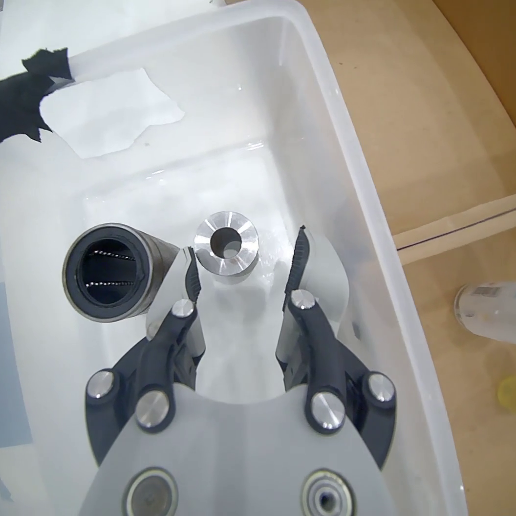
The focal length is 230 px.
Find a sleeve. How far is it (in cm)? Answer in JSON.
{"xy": [225, 261], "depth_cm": 13.4}
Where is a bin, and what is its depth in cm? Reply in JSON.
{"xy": [360, 194], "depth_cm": 8.7}
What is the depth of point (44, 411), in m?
0.180
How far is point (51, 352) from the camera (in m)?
0.186
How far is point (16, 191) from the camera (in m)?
0.185
